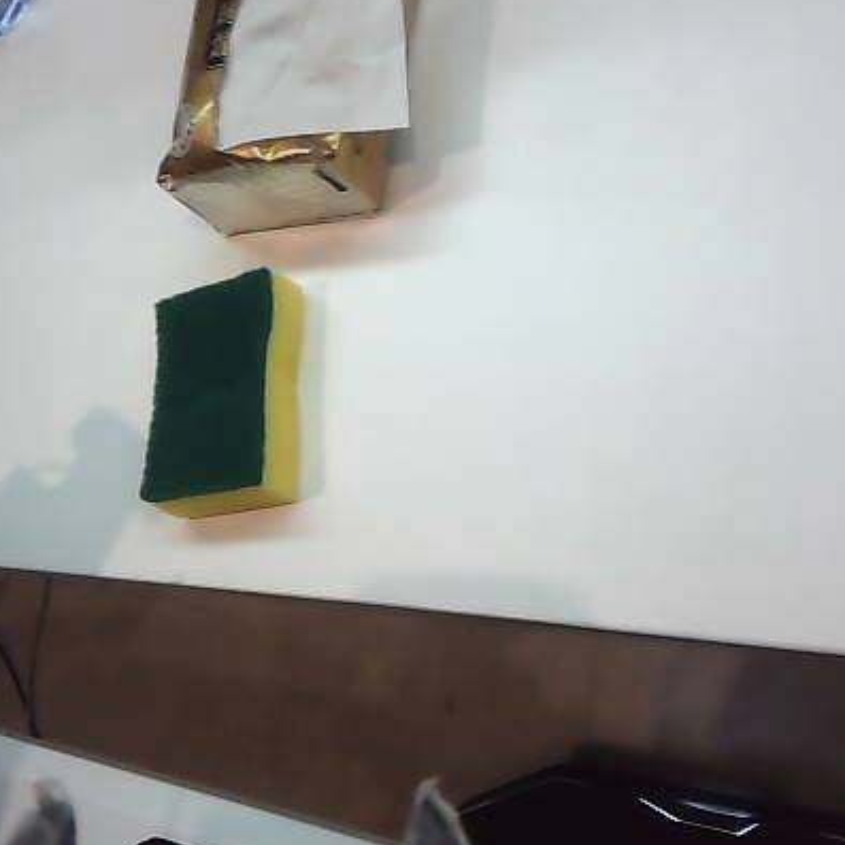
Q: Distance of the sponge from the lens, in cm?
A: Roughly 42.0 cm
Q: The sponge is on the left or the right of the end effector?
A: Left
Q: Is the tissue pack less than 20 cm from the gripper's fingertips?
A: Nope
